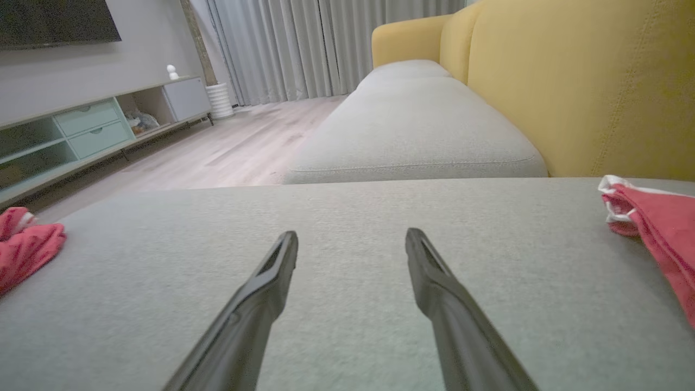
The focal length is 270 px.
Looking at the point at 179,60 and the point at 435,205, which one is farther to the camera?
the point at 179,60

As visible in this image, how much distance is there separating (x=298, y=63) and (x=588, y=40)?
11.642 feet

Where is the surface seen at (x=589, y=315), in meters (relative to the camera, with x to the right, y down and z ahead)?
(0.159, 0.064, 0.171)

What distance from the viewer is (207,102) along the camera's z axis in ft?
8.950

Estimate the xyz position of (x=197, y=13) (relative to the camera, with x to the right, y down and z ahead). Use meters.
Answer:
(-1.716, -2.329, 2.960)

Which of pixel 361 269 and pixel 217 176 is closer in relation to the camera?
pixel 361 269

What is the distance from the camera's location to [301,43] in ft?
10.653

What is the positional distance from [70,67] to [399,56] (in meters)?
2.609

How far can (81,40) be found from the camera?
1850mm

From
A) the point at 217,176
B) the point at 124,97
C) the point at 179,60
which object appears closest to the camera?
the point at 217,176

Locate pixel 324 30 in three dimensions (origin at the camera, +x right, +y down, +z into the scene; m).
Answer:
(-0.279, -2.220, 3.135)

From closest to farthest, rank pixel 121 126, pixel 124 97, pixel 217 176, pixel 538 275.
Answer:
pixel 538 275
pixel 217 176
pixel 121 126
pixel 124 97

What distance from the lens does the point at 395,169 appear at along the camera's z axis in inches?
21.28

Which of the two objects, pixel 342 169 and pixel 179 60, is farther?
pixel 179 60

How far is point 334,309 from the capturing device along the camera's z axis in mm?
199

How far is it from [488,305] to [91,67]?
306.3 centimetres

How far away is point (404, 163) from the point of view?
0.538 meters

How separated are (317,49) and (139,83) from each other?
1.949 m

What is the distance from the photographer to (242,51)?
11.153ft

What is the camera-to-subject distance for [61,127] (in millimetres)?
1564

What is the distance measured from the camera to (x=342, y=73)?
11.024ft

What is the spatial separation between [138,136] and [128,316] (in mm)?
2518

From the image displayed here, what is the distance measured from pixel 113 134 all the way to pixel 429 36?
102.32 inches
